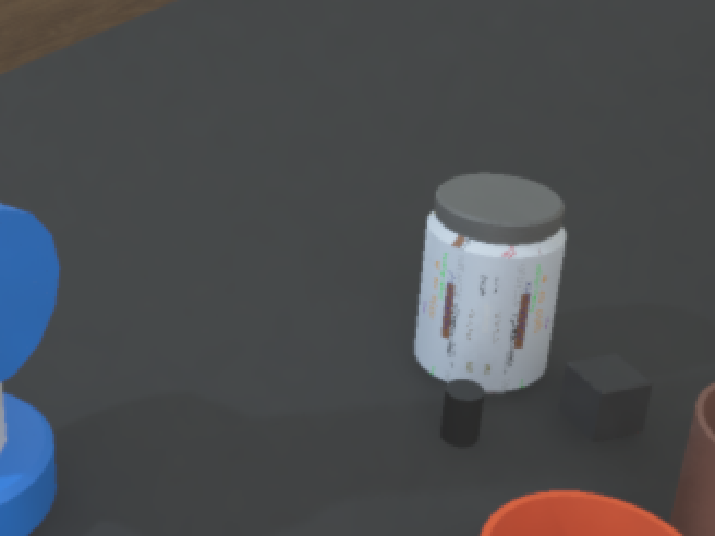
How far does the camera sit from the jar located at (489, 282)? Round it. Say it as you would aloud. sixty-seven centimetres
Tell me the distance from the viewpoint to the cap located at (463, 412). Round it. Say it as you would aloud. sixty-four centimetres
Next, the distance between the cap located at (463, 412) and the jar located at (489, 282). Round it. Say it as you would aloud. eight centimetres
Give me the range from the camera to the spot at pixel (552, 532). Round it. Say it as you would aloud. forty-six centimetres
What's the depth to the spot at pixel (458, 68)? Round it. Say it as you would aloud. one hundred thirty-one centimetres
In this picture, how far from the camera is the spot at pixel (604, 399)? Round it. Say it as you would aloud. sixty-five centimetres
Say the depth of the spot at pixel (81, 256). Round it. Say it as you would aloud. eighty-three centimetres
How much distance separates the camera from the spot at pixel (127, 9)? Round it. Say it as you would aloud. one hundred eighty-eight centimetres
